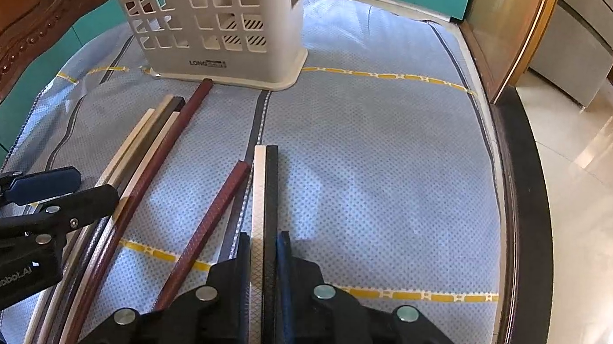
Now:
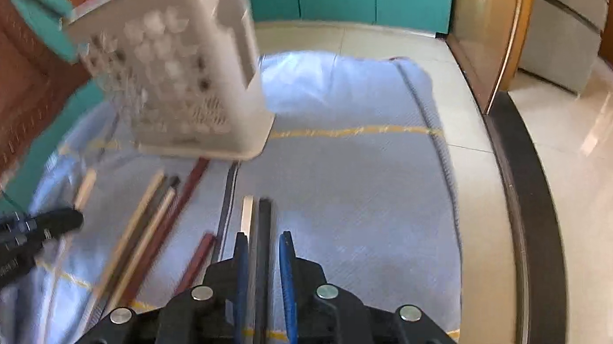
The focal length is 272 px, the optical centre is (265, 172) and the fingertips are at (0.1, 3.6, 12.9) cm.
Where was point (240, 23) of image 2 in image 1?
out of view
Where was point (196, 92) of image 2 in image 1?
[235, 5]
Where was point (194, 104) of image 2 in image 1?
[230, 19]
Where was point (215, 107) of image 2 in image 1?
[255, 24]
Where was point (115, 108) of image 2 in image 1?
[131, 27]
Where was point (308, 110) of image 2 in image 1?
[344, 49]
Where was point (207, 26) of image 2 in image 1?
out of view
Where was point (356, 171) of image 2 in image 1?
[398, 113]
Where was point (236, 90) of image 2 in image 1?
[282, 9]
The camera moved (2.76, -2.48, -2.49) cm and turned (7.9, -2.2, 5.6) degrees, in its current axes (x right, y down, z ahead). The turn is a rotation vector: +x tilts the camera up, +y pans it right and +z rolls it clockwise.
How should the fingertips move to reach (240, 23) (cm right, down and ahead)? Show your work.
In image 1: out of view, so can't triangulate
Depth ≈ 16.5 cm
Right of the camera ≈ -1.7 cm
Down from the camera ≈ -10.2 cm
From the fingertips = (right, down, depth) − fingertips = (-1.7, -10.2, 16.5) − (0.1, 3.6, 12.9) = (-1.8, -13.8, 3.6) cm
Would the fingertips close on that exact spot? no
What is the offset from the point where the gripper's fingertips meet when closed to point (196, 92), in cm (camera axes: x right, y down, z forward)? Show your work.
In image 1: (235, 5)
Lens distortion: significant, but it mostly cancels in the depth
Corrected for the turn = (235, 5) rotated by (-7.9, 2.2, -5.6) degrees = (234, 56)
Parallax in x = 234 − 196 = 38 px
Pixels from centre = 234 − 265 = -31 px
Depth = (focal length × move right − pixels from centre × move ahead) ÷ parallax = (272 × 2.76 − (-31) × (-2.49)) ÷ 38 = (750.72 − 77.19) ÷ 38 = 673.53 ÷ 38 = 17.7 cm
Right of the camera ≈ -4.8 cm
Down from the camera ≈ -5.5 cm
From the fingertips = (right, down, depth) − fingertips = (-4.8, -5.5, 17.7) − (0.1, 3.6, 12.9) = (-4.9, -9.1, 4.8) cm
Would the fingertips close on that exact spot? no
